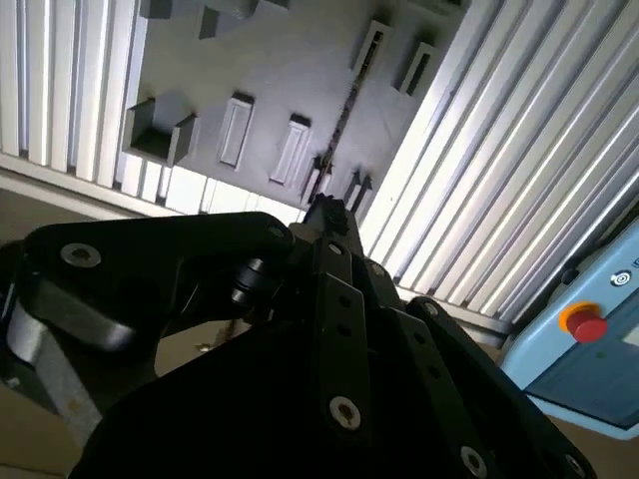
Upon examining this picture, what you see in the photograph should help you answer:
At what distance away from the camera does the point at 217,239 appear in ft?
0.313

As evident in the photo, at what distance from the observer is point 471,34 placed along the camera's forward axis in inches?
11.20

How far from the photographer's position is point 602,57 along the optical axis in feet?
0.947

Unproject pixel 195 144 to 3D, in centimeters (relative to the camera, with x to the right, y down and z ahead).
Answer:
(-10.1, -7.7, 32.2)

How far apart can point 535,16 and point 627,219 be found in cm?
20.2

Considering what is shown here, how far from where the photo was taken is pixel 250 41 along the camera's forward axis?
28.4 centimetres

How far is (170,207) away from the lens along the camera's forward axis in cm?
36.0

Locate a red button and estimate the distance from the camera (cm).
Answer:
[586, 325], 34.0 cm

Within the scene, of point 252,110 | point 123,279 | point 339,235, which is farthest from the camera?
point 252,110

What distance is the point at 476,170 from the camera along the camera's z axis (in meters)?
0.335

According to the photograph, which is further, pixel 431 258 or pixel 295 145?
pixel 431 258

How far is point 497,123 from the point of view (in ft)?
1.034

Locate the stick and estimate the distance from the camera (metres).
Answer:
(345, 105), 0.304 metres

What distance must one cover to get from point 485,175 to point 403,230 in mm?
84

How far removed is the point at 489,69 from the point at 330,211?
0.732ft

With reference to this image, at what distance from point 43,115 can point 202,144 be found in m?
0.133

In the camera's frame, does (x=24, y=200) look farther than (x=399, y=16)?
Yes

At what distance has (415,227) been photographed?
36.3cm

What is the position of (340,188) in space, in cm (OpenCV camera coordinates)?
(1.9, -4.3, 33.8)
